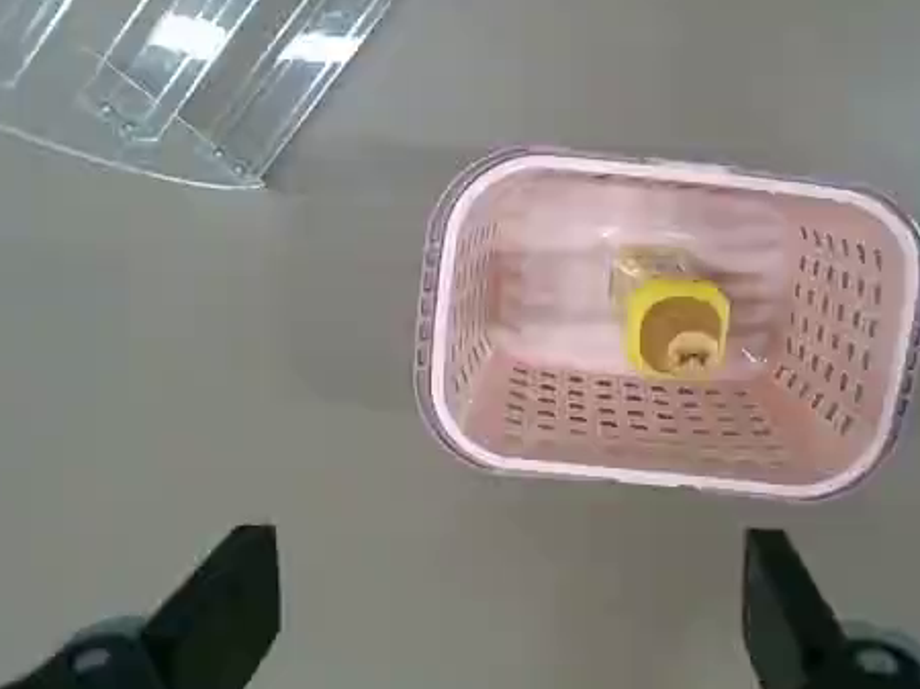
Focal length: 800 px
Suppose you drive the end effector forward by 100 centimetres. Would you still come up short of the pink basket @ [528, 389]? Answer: no
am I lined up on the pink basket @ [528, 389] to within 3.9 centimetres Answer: no
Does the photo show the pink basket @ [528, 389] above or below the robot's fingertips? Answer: above
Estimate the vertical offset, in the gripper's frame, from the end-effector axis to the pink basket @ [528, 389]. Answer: down 8.5 centimetres
